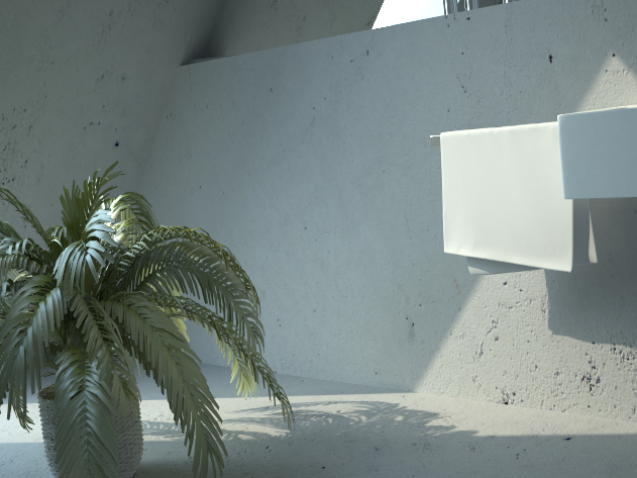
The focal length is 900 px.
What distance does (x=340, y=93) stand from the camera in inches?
120

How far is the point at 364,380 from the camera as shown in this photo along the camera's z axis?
10.5 ft

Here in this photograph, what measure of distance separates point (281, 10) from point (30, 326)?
1.69 m

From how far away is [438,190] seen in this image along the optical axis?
286cm

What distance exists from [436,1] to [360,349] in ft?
4.01

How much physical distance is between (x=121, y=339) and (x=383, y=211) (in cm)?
114

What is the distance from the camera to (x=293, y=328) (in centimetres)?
339

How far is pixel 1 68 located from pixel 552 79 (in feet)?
5.85

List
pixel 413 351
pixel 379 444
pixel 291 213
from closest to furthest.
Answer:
1. pixel 379 444
2. pixel 413 351
3. pixel 291 213

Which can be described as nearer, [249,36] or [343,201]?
[343,201]

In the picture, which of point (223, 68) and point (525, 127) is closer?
point (525, 127)

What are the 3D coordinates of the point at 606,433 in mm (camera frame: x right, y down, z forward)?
(797, 536, 2511)

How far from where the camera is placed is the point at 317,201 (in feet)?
10.5

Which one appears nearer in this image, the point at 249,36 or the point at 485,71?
the point at 485,71

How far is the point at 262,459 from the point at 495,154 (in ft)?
3.57

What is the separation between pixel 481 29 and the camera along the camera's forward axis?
267cm

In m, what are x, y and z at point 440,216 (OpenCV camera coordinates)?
(0.39, -0.07, 2.87)

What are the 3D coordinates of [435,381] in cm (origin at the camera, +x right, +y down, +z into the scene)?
(39, 47, 300)

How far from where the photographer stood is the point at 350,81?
3.02 m

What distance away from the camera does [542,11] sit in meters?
2.53

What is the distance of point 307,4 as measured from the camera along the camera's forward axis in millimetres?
3235

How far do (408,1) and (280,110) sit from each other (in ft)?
2.03

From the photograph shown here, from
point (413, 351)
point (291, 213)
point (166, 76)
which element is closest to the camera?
point (413, 351)
